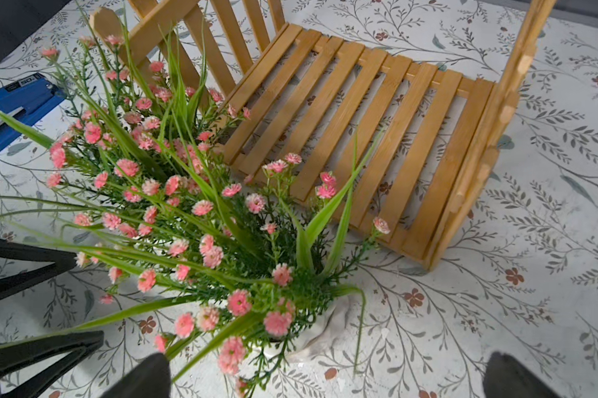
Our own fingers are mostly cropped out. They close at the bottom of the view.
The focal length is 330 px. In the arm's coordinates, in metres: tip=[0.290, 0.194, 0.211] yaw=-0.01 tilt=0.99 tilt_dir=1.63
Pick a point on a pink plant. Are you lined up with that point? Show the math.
Pink plant: at (239, 305)
Spot straight below the gripper: (362, 387)
Gap right in the picture ≈ -0.050 m
Gap up in the picture ≈ 0.028 m
Picture right, in the arm's axes = (cos(yaw), sin(yaw)) = (cos(-0.01), sin(-0.01)) = (1.000, -0.010)
Picture up, in the arm's axes = (-sin(yaw), cos(yaw)) = (0.010, 1.000)
Move = gap right × picture right + gap up × picture up = -0.050 × (1.000, -0.010) + 0.028 × (0.010, 1.000) = (-0.050, 0.029) m
New position = tip + move = (0.290, 0.194) + (-0.050, 0.029) = (0.240, 0.223) m
Length of the move = √((-0.050)² + 0.029²) = 0.058 m
Lined up (within 0.02 m)? 0.058 ≥ 0.02, so no
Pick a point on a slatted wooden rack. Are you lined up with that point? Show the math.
Slatted wooden rack: at (423, 235)
Spot straight below the gripper: (362, 387)
Gap right in the picture ≈ 0.059 m
Gap up in the picture ≈ 0.114 m
Picture right, in the arm's axes = (cos(yaw), sin(yaw)) = (cos(-0.01), sin(-0.01)) = (1.000, -0.010)
Picture up, in the arm's axes = (-sin(yaw), cos(yaw)) = (0.010, 1.000)
Move = gap right × picture right + gap up × picture up = 0.059 × (1.000, -0.010) + 0.114 × (0.010, 1.000) = (0.060, 0.113) m
New position = tip + move = (0.290, 0.194) + (0.060, 0.113) = (0.350, 0.307) m
Length of the move = √(0.060² + 0.113²) = 0.128 m
Lined up (within 0.02 m)? 0.128 ≥ 0.02, so no
